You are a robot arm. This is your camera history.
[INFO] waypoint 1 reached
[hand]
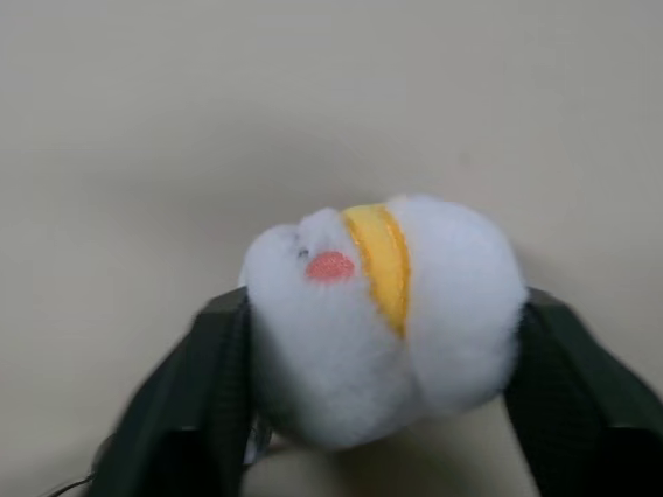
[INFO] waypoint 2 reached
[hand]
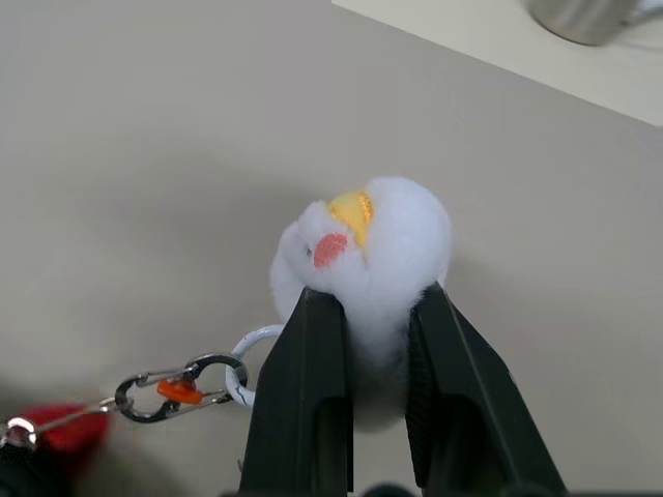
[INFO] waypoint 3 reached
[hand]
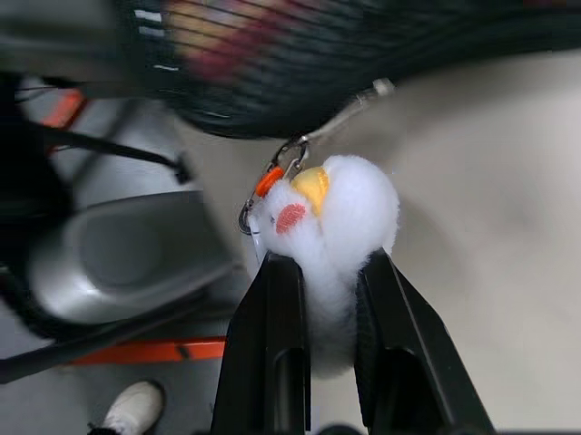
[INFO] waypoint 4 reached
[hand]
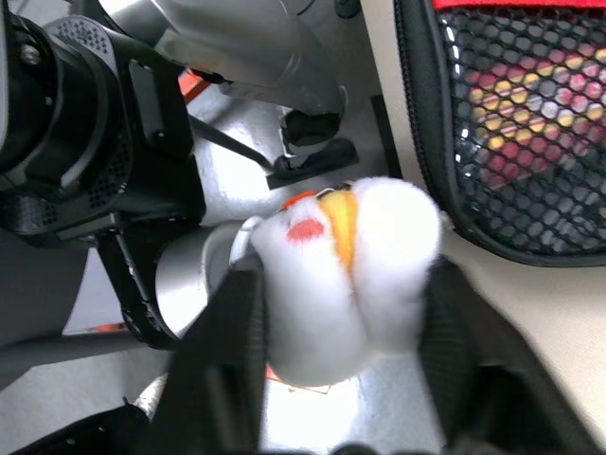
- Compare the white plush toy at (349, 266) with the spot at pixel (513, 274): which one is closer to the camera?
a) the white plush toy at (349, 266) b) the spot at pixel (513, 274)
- a) the white plush toy at (349, 266)
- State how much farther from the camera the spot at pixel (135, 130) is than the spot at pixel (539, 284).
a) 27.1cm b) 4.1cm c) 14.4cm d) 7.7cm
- d) 7.7cm
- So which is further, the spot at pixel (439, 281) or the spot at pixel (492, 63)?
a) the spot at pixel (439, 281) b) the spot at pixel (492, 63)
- b) the spot at pixel (492, 63)
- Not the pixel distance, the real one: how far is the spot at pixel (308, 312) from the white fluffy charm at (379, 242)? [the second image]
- 1.8cm
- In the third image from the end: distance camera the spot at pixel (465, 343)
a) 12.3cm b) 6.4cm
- b) 6.4cm
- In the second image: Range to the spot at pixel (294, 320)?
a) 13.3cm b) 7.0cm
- b) 7.0cm
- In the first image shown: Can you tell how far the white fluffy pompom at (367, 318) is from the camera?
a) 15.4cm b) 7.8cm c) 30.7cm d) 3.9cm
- b) 7.8cm
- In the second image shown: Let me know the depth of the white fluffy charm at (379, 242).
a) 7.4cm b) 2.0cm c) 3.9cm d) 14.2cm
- a) 7.4cm
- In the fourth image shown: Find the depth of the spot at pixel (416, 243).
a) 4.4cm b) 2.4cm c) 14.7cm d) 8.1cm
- d) 8.1cm
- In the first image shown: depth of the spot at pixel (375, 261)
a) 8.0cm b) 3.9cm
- a) 8.0cm
